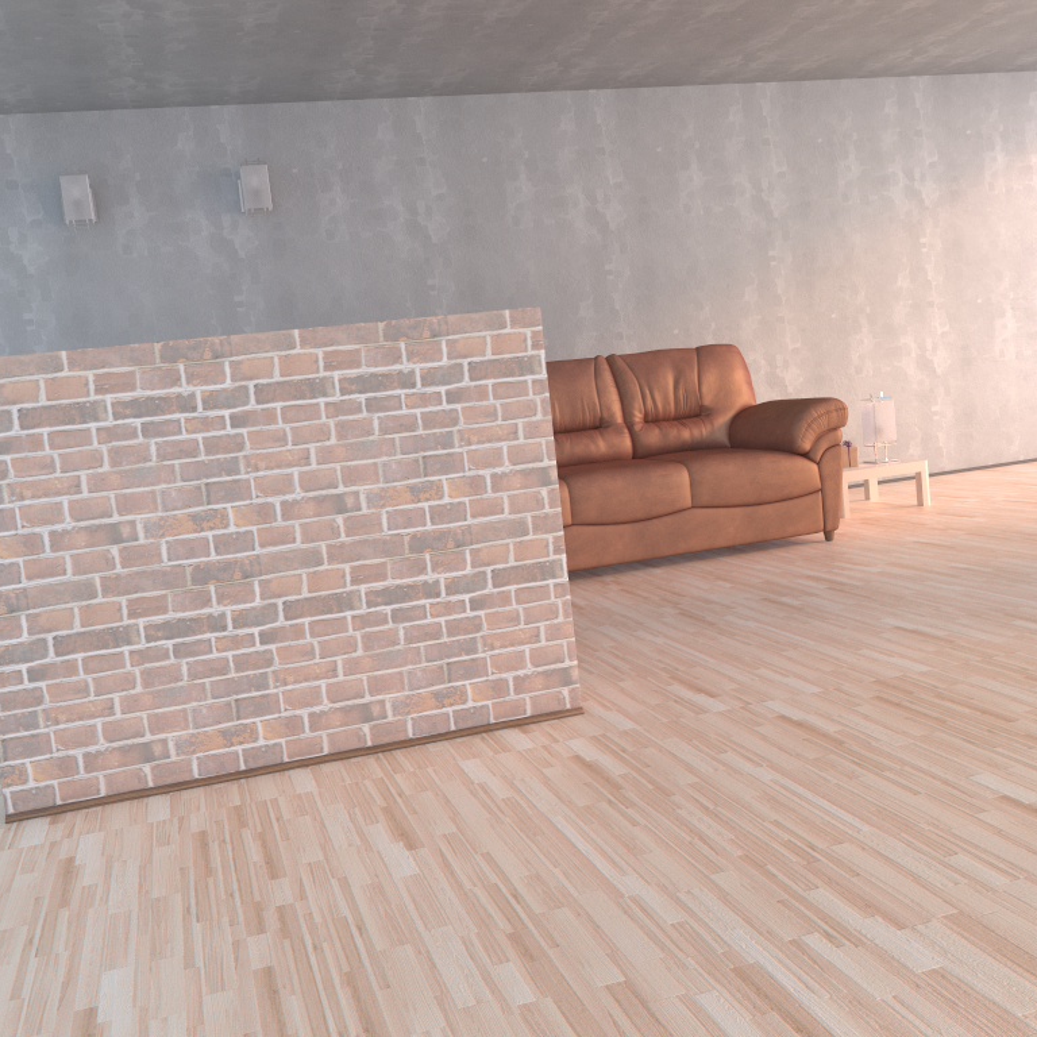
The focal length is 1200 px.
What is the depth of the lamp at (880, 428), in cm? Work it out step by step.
Edges: (883, 394), (887, 461)
Physical size ≈ 36.1 cm
Size in the image = √((887 − 883)² + (461 − 394)²) = 67 px
Depth = focal length × physical size / size in the image = 1200 × 36.1 / 67 = 646.6 cm
